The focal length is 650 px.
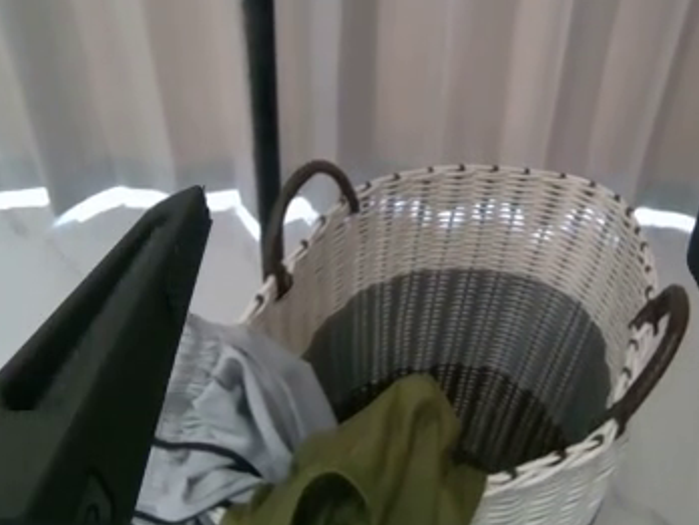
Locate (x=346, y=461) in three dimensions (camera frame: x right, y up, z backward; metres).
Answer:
(-0.002, -0.104, -0.350)

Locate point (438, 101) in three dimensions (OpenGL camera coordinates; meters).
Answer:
(0.171, 0.312, -1.242)

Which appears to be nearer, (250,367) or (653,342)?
(250,367)

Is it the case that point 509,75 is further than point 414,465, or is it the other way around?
point 509,75

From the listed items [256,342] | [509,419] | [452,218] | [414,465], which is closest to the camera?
[414,465]

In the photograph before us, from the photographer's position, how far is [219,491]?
0.42m

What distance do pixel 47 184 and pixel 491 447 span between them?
39.85 inches

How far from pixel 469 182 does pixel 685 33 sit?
0.70m

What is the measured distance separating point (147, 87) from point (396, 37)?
1.593 ft

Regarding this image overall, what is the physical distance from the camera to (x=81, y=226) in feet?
4.49

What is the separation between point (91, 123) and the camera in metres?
1.34

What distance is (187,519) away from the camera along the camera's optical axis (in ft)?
1.37

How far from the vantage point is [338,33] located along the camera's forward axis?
113.8cm

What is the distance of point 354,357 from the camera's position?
789 mm

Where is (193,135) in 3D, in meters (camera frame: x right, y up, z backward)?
(-0.314, 0.257, -1.331)

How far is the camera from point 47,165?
134.0cm

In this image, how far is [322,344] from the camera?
70.2cm

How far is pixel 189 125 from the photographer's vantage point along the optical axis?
1318mm

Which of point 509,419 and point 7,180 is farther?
point 7,180

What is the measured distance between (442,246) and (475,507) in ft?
1.31

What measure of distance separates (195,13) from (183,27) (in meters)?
0.04

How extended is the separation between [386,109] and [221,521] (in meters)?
0.98

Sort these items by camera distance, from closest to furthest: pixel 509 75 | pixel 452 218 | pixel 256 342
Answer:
1. pixel 256 342
2. pixel 452 218
3. pixel 509 75
